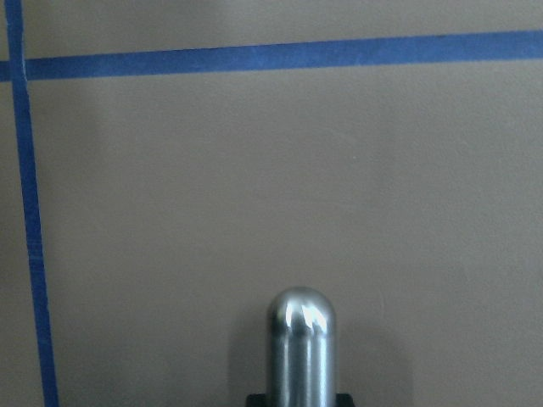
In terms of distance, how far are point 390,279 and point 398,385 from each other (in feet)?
0.154

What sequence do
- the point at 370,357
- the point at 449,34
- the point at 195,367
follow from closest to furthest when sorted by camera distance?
the point at 449,34 → the point at 370,357 → the point at 195,367

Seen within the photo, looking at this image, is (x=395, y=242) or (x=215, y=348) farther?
(x=215, y=348)

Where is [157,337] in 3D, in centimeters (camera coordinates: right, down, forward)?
(-5.5, 6.4, 19.1)

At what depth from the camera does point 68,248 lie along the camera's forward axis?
19.6 centimetres

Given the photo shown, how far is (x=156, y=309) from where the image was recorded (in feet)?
0.620

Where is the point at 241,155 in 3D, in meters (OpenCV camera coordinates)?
(-0.013, -0.021, 0.168)

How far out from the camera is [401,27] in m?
0.146

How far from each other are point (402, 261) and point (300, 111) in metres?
0.073

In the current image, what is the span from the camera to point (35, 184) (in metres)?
0.195

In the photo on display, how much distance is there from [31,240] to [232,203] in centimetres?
11.1

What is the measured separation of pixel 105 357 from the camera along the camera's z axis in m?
0.200

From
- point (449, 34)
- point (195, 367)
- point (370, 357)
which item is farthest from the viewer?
point (195, 367)

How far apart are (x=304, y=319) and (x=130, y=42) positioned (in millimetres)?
141

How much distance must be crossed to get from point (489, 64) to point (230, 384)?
6.82 inches

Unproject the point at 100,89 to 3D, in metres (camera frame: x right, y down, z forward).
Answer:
(-0.078, -0.053, 0.179)

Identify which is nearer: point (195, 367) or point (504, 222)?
point (504, 222)

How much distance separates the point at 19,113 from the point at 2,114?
0.010 m

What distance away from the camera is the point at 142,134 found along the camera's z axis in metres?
0.177

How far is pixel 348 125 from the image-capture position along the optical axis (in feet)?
0.511

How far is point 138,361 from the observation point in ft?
0.642

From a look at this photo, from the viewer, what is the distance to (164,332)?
0.623 ft

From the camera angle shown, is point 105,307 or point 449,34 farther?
point 105,307
